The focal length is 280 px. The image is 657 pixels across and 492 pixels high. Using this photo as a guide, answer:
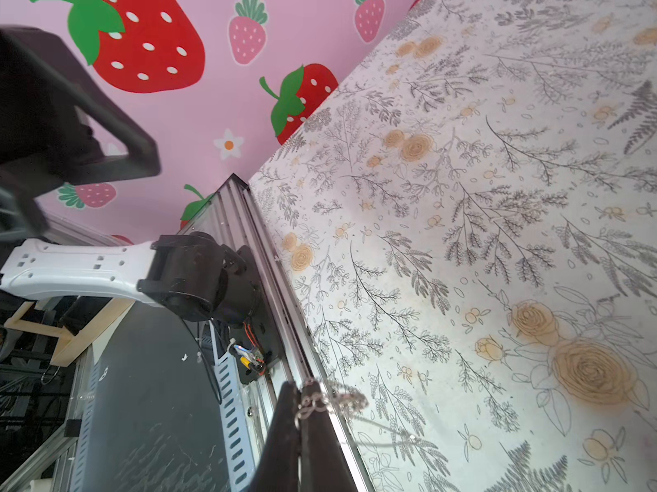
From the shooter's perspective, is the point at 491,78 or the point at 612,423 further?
the point at 491,78

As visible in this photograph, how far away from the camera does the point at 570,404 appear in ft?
0.685

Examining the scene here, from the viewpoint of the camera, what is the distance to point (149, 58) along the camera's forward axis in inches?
16.22

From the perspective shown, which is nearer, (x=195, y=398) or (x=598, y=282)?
(x=598, y=282)

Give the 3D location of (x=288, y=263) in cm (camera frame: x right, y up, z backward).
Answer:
(-6.0, -2.4, -39.9)

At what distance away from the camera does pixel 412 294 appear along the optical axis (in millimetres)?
292

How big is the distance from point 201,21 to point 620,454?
0.636 m

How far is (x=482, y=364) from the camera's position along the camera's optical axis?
0.790 ft

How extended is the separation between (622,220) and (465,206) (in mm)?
108

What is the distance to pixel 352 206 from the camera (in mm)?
382

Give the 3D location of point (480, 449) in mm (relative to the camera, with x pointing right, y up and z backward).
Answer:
(110, -140, -220)

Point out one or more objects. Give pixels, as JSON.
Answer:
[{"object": "silver necklace", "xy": [331, 400]}]

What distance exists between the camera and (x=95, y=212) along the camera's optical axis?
1.677ft

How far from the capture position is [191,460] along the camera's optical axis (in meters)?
0.339

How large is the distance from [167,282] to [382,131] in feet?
1.120

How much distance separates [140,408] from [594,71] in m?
0.711

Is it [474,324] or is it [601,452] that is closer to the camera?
[601,452]

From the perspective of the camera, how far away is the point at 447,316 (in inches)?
10.55
